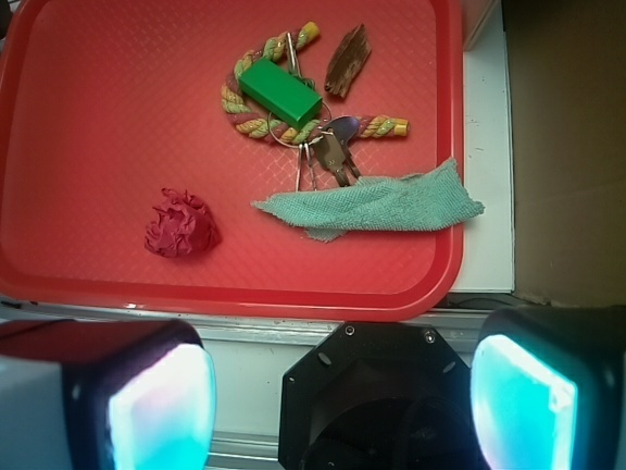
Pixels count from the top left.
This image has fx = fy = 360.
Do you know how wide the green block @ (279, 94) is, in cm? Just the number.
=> 3.4
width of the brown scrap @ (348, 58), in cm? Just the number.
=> 2.6
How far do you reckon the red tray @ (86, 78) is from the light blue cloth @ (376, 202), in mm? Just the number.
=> 275
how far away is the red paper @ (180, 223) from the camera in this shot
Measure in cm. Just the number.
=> 25.5
